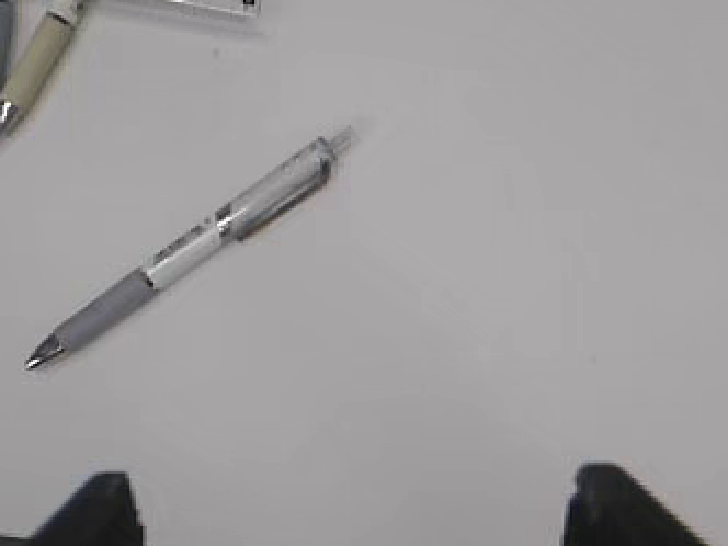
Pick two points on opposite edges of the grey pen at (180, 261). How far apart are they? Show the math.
Physical span ≈ 14.8 cm
Edge pixels: (31, 369), (353, 137)
Apparent span = √((353 - 31)² + (369 - 137)²) = 397 px
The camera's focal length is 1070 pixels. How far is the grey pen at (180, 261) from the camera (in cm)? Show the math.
Depth = focal length · physical span / apparent span = 1070 · 14.8 / 397 = 39.9 cm
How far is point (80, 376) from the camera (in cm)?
40.2
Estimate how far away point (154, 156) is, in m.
0.42
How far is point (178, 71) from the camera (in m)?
0.42
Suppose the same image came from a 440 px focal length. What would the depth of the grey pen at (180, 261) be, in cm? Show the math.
Depth = focal length · physical span / apparent span = 440 · 14.8 / 397 = 16.4 cm
